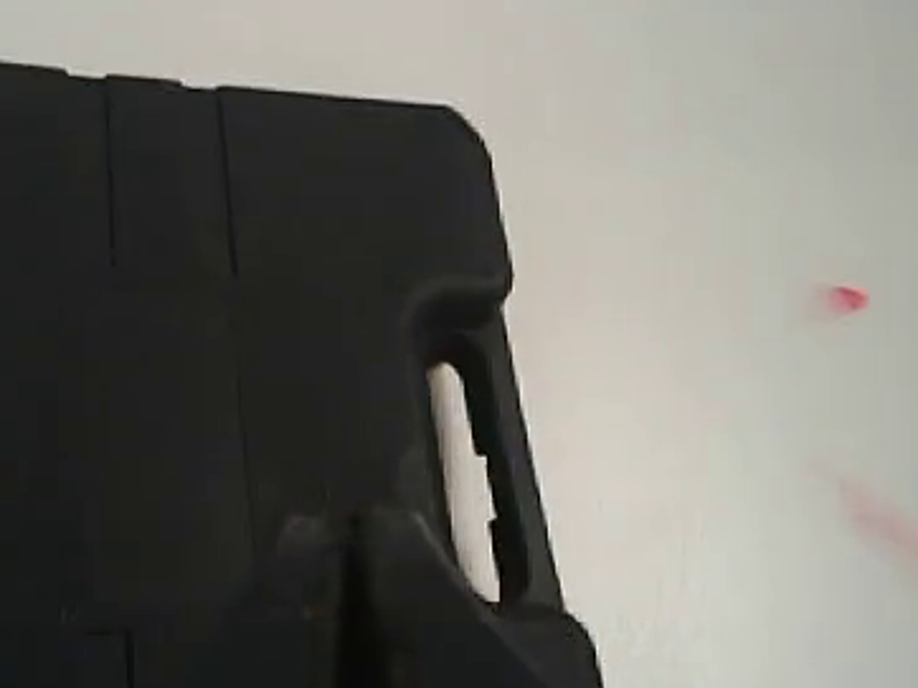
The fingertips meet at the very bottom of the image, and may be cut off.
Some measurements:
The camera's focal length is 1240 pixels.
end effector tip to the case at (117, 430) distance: 9.2 inches.
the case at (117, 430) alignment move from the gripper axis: Left 2.5 inches, down 3.0 inches.
